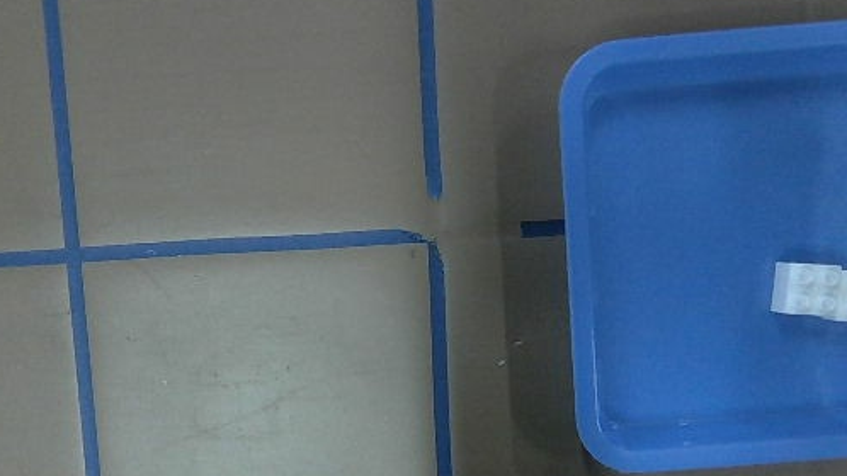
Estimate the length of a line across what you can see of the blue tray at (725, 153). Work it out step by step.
Real size: about 26.6 cm
Edges: (728, 31), (751, 462)
Size in pixels = sqrt((751 - 728)^2 + (462 - 31)^2) = 432 px
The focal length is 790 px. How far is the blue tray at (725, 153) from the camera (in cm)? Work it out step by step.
Depth = focal length * real size / size in pixels = 790 * 26.6 / 432 = 48.6 cm
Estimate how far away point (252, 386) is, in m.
0.53
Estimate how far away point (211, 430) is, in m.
0.54
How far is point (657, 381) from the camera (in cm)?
52.4
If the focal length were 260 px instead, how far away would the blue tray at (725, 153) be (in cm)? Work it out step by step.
Depth = focal length * real size / size in pixels = 260 * 26.6 / 432 = 16.0 cm
